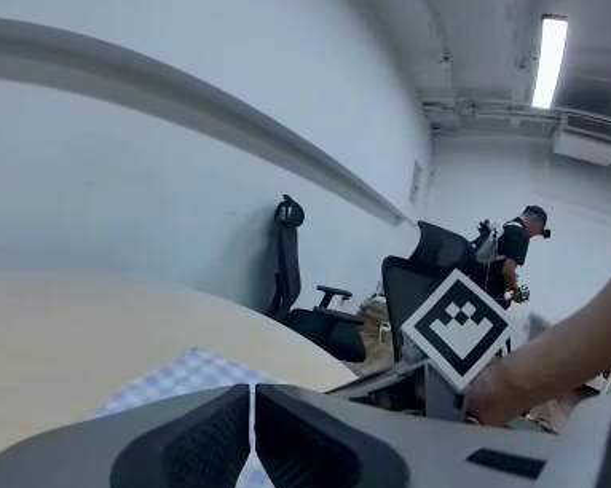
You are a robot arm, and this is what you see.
Please report the distance between the lens and the spot at column 425, row 173.
A) 1.82 m
B) 0.93 m
C) 3.56 m
C) 3.56 m
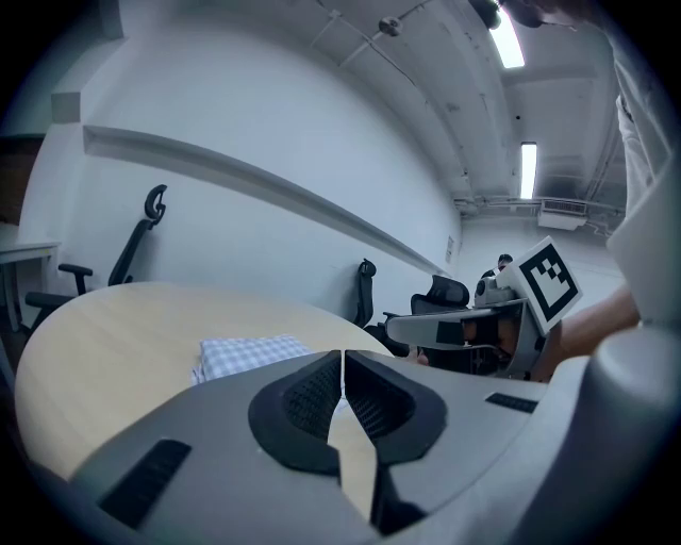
Please report the distance between the lens and the spot at column 260, row 319.
A) 0.50 m
B) 0.27 m
A) 0.50 m
